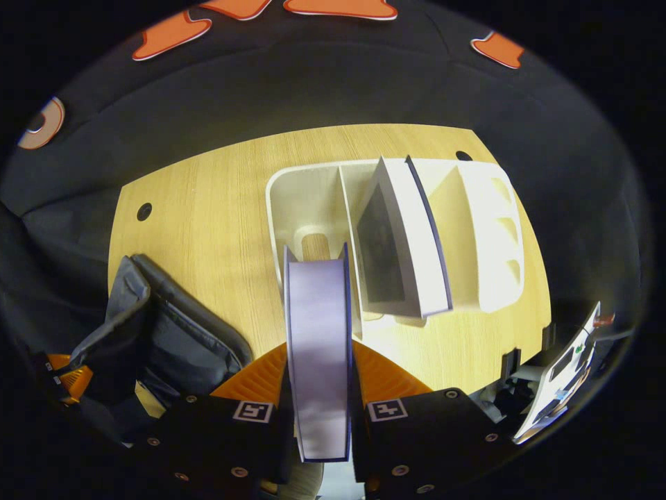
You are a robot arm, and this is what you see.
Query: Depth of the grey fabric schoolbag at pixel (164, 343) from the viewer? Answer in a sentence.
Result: From the lens, the grey fabric schoolbag at pixel (164, 343) is about 29.6 cm away.
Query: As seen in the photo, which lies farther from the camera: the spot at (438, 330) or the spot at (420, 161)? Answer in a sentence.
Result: Of the two, the spot at (438, 330) and the spot at (420, 161), the farther is the spot at (438, 330).
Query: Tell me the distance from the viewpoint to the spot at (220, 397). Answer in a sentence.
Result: The estimated depth of the spot at (220, 397) from the camera is 6.2 cm.
